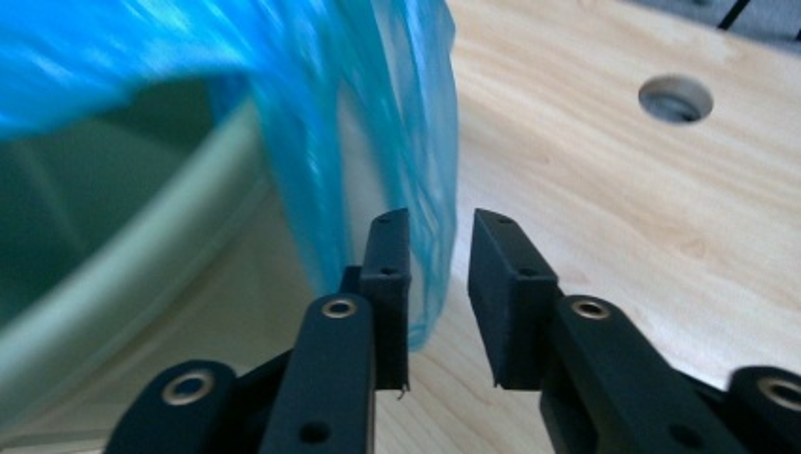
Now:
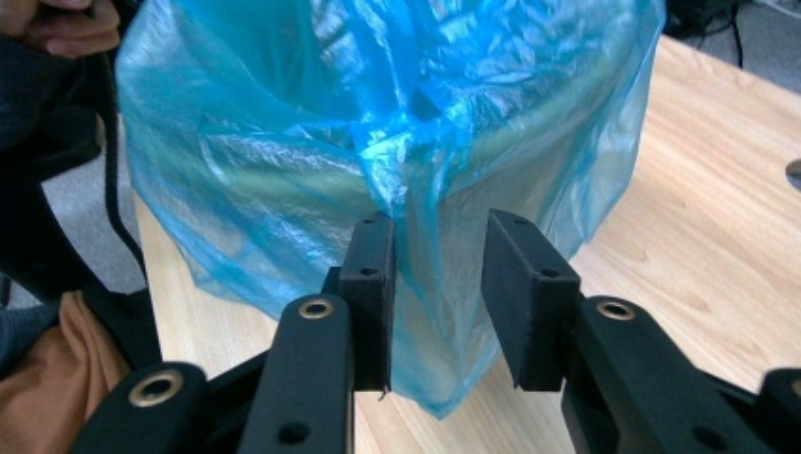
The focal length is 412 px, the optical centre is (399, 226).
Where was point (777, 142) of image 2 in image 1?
[626, 65]
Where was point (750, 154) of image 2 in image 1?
[603, 84]
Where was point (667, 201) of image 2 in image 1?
[529, 159]
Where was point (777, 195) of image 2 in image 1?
[634, 127]
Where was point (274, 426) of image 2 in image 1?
on the gripper
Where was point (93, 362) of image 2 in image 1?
out of view
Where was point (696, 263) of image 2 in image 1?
[567, 228]
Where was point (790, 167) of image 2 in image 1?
[644, 89]
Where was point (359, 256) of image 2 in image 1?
on the gripper
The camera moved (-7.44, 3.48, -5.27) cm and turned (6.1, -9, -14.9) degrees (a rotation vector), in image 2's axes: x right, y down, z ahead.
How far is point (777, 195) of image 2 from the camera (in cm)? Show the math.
Match in image 1: (634, 127)
Lens distortion: small
With the camera's turn undone = (634, 127) rotated by (-6.1, 9, 14.9) degrees = (739, 242)
Parallax in y = 242 - 195 = 47 px
Pixels from centre = 242 - 226 = 16 px
Depth = (focal length · move down - pixels from centre · move ahead) / parallax = (412 · 3.48 - 16 · (-5.27)) / 47 = (1433.76 - (-84.32)) / 47 = 1518.08 / 47 = 32.3 cm
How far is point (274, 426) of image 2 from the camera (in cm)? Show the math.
Match in image 1: it moves with the camera, so can't triangulate
Depth by eye ≈ 4.8 cm
